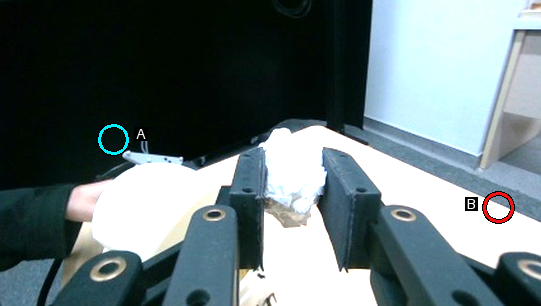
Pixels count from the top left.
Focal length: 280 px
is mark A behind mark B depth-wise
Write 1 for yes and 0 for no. 1
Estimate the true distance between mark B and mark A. around 123.4 centimetres
